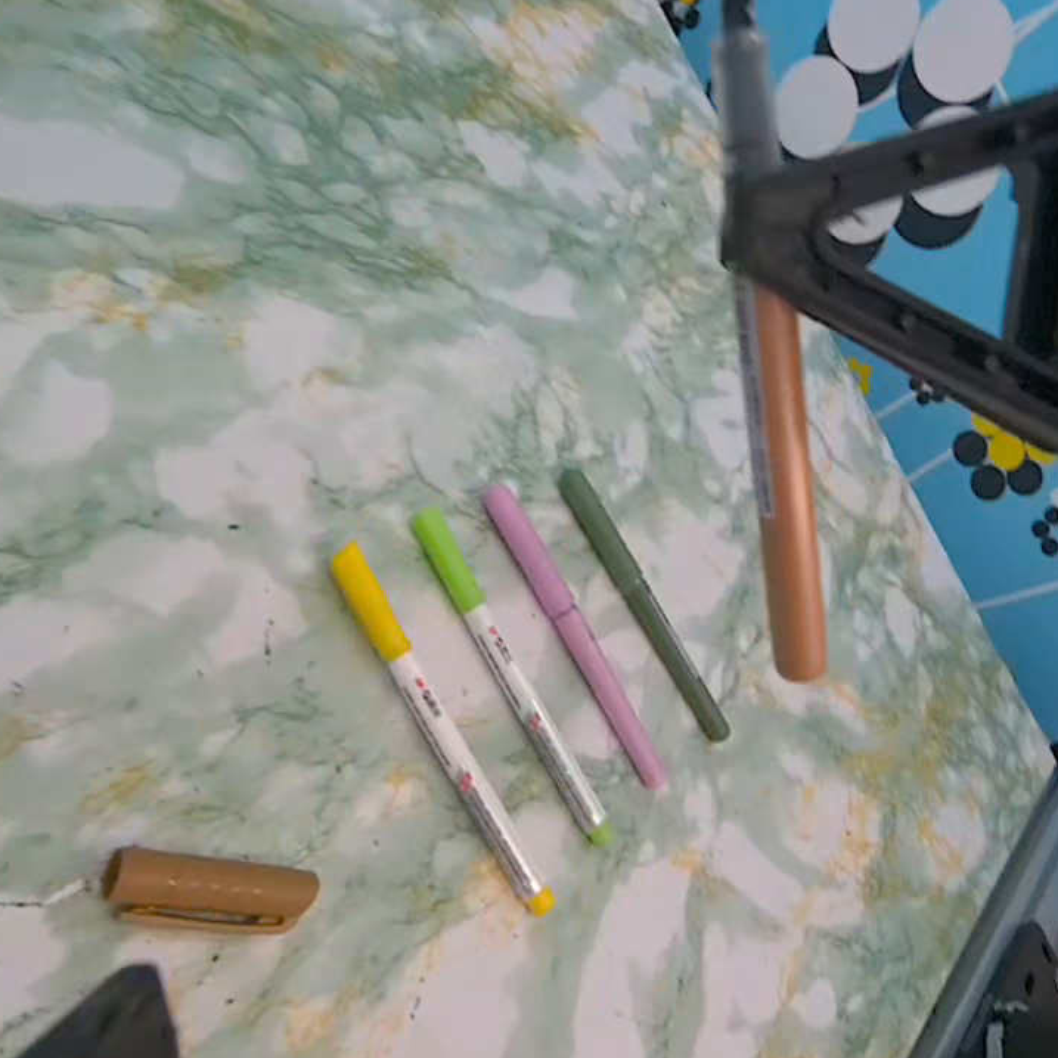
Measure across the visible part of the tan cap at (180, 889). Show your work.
Actual size ≈ 5.7 cm
Opposite edges: (101, 879), (311, 907)
Size in pixels = √((311 - 101)² + (907 - 879)²) = 212 px
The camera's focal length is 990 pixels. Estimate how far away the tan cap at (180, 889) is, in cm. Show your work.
Distance from the camera = focal length × actual size / size in pixels = 990 × 5.7 / 212 = 26.6 cm
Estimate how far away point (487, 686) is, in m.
0.39
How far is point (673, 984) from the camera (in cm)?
38.7
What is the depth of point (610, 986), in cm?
36.6
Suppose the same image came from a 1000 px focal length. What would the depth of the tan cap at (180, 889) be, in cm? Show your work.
Distance from the camera = focal length × actual size / size in pixels = 1000 × 5.7 / 212 = 26.9 cm
